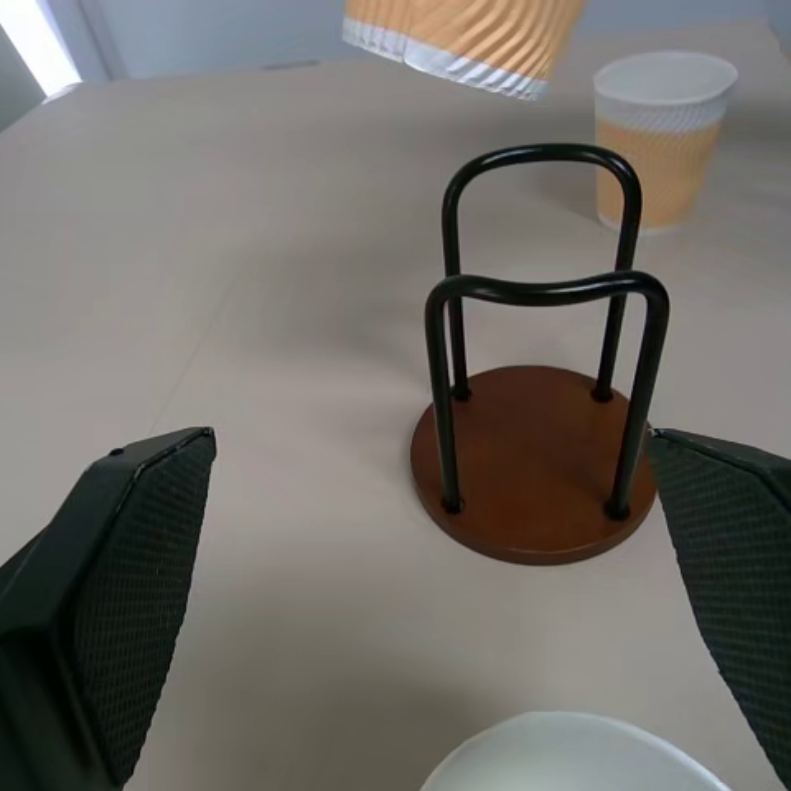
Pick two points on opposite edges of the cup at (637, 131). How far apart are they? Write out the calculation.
Real size ≈ 6.3 cm
Edge pixels: (597, 118), (710, 154)
Apparent size = √((710 − 597)² + (154 − 118)²) = 119 px
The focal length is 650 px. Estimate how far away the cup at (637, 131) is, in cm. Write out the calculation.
Distance = focal length × real size / apparent size = 650 × 6.3 / 119 = 34.4 cm
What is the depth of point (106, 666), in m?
0.065
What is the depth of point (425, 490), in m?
0.253
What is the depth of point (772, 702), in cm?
7.2
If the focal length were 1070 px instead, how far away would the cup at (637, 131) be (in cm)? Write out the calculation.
Distance = focal length × real size / apparent size = 1070 × 6.3 / 119 = 56.6 cm
